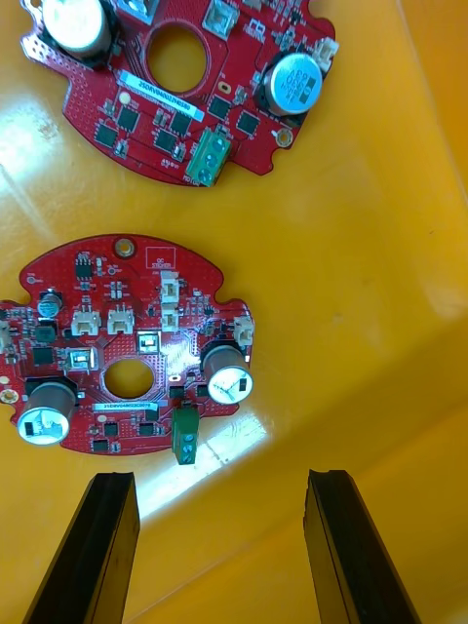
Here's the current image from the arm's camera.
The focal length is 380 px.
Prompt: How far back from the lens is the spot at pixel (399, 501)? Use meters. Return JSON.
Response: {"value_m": 0.168}

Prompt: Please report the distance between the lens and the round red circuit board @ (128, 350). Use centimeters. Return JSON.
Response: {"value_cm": 13.7}

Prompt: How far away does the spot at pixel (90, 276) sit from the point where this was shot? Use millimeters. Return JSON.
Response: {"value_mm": 123}

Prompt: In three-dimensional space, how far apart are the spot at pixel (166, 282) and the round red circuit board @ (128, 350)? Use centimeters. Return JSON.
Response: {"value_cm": 3.1}

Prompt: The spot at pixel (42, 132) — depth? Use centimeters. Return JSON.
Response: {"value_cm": 12.3}

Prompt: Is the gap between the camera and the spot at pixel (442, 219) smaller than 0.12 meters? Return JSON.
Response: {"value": false}

